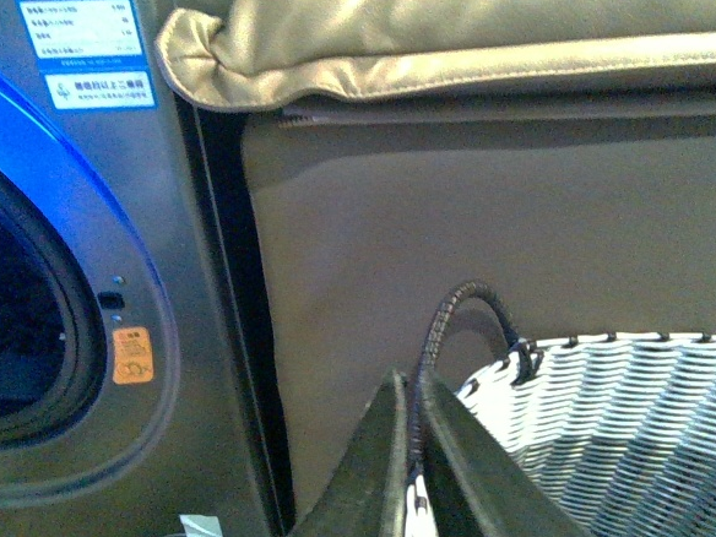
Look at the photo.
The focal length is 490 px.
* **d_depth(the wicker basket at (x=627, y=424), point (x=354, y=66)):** 155 mm
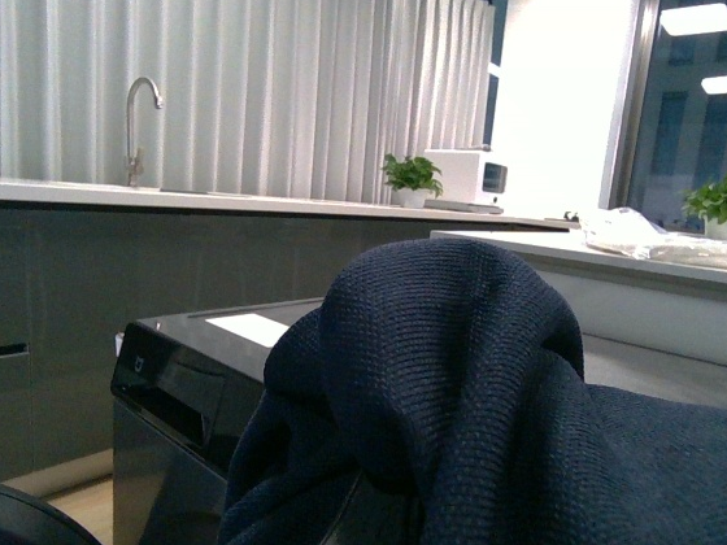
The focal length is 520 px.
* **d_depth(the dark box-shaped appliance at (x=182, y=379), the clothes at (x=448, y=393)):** 446 mm
